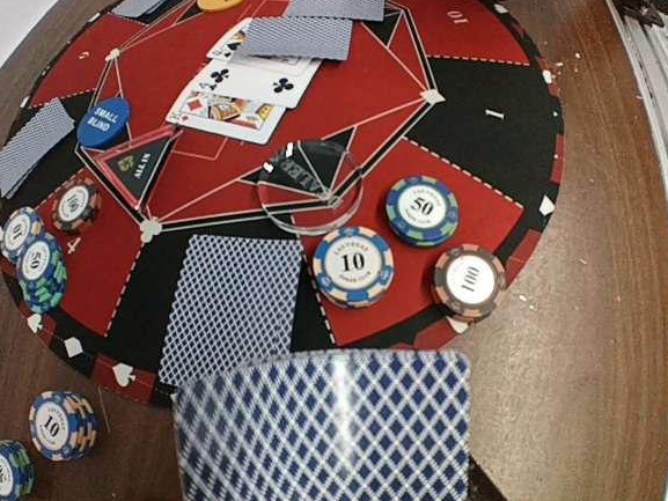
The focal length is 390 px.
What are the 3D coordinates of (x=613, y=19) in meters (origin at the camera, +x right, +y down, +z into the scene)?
(0.306, -0.264, 0.305)

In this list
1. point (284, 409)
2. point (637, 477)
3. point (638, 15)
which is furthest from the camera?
point (638, 15)

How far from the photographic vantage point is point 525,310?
0.641ft

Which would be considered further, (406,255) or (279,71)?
(279,71)

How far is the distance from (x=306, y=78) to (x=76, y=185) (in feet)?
0.581

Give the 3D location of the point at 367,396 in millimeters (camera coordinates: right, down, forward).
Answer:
(5, 23, 58)

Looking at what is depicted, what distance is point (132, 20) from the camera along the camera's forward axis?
316 mm

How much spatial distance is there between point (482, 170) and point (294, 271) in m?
0.130

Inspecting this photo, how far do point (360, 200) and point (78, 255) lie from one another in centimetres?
18.5

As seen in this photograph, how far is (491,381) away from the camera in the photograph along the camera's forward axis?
7.19 inches

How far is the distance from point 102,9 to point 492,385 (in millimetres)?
514

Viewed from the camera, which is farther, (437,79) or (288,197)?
(437,79)

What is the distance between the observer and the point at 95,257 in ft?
0.715

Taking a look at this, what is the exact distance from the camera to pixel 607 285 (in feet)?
0.648

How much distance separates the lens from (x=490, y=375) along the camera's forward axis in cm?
18.4

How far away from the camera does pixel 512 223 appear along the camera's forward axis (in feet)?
0.699

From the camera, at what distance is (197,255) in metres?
0.212

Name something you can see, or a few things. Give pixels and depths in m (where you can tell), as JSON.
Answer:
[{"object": "clear round disc", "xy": [310, 185]}, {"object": "blue button", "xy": [102, 120], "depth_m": 0.257}, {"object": "blue-backed playing card", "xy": [322, 441], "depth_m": 0.056}]
